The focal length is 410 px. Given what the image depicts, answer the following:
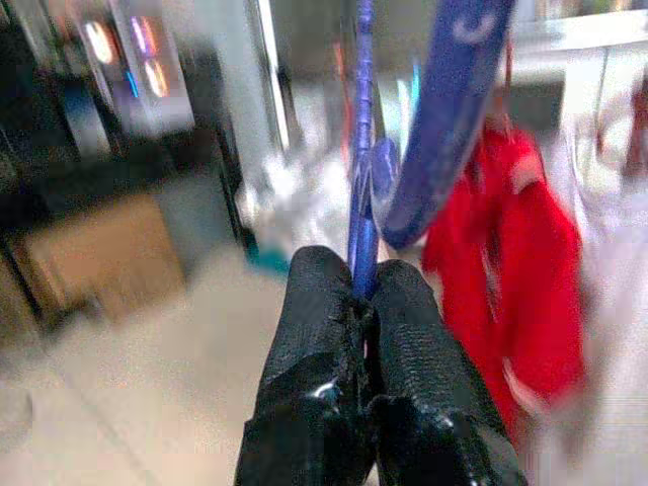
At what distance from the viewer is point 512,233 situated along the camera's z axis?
1.502 feet

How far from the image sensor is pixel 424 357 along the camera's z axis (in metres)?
0.063

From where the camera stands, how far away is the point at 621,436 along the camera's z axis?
1.502ft

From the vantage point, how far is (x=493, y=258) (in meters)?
0.504

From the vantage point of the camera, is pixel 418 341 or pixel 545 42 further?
pixel 545 42

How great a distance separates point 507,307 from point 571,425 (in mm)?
204

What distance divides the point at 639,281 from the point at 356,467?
1.526 feet

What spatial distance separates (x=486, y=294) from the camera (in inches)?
20.95

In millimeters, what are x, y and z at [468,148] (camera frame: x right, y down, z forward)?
(22, -14, 63)

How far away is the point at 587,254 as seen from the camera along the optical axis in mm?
462

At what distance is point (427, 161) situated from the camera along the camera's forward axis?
6.4 centimetres

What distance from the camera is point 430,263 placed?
0.665 metres

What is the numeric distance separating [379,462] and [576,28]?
1.108m

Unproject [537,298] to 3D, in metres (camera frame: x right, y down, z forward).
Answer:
(0.218, 0.063, 0.417)

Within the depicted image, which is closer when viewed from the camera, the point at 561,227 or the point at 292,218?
the point at 561,227

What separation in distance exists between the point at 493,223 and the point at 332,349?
48.7cm

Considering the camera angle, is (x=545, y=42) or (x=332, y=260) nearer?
(x=332, y=260)

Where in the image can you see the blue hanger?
(361, 151)
